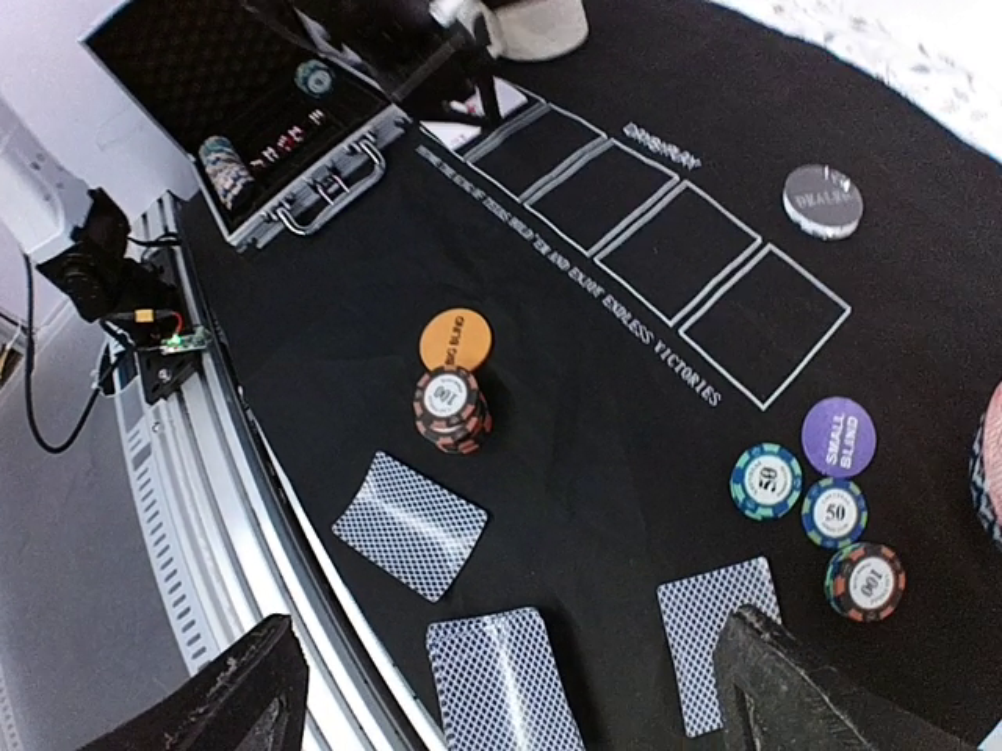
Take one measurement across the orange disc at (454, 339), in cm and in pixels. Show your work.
Physical size ≈ 4.9 cm
Edges: (421, 339), (492, 339)
Apparent size = 492 - 421 = 71 px
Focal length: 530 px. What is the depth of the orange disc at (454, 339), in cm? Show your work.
Depth = focal length × physical size / apparent size = 530 × 4.9 / 71 = 36.6 cm
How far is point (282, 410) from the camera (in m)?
0.365
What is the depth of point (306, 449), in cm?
34.6
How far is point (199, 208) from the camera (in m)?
0.518
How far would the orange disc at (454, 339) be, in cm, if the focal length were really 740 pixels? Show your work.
Depth = focal length × physical size / apparent size = 740 × 4.9 / 71 = 51.1 cm
